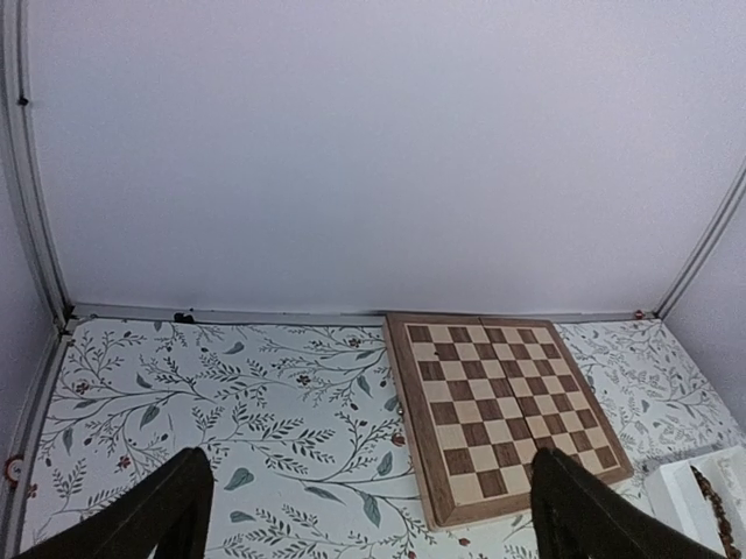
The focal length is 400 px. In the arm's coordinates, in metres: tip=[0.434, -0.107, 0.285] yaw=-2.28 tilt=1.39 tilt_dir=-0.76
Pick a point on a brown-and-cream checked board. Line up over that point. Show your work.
Brown-and-cream checked board: at (493, 389)
Going straight down, the gripper lands: below the image
Error right in the image ≈ 0.216 m
Error up in the image ≈ 0.242 m
Image right, in the arm's axes = (cos(yaw), sin(yaw)) = (cos(-2.28), sin(-2.28)) = (-0.651, -0.759)
Image up, in the arm's axes = (-sin(yaw), cos(yaw)) = (0.759, -0.651)
Move = error right * image right + error up * image up = 0.216 * (-0.651, -0.759) + 0.242 * (0.759, -0.651) = (0.043, -0.321) m
New position = tip + move = (0.434, -0.107) + (0.043, -0.321) = (0.477, -0.428) m
Distance to move = sqrt(0.043^2 + (-0.321)^2) = 0.324 m
Lined up before the move (within 0.02 m)? 0.324 >= 0.02, so no
